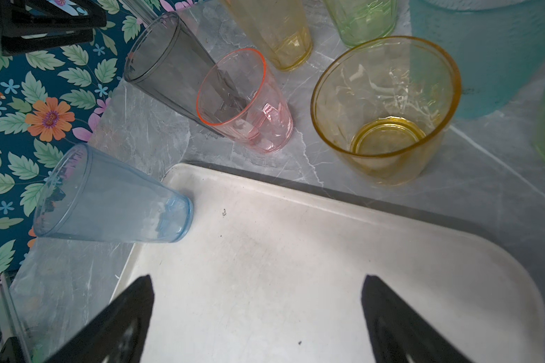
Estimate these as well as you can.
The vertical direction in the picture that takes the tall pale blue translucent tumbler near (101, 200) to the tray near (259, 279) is down.
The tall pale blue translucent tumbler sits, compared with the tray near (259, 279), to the left in the photo.
